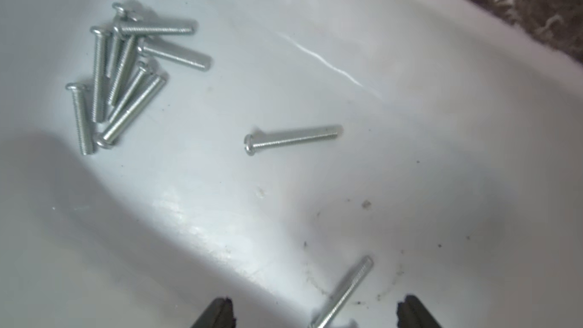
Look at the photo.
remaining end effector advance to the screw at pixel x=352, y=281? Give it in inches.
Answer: ~1.3 inches
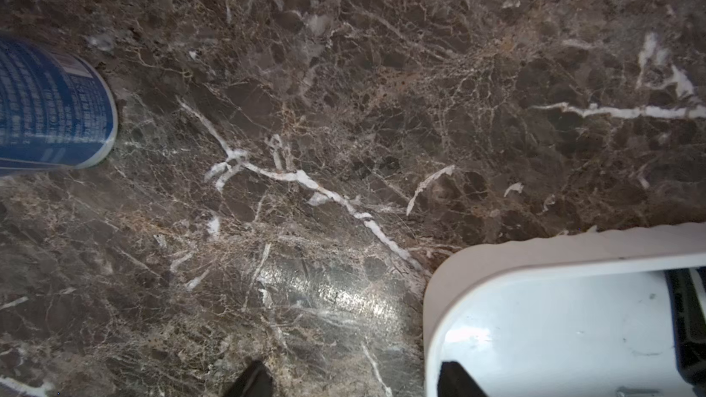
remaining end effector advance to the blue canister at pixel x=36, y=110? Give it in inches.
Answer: ~3.1 inches
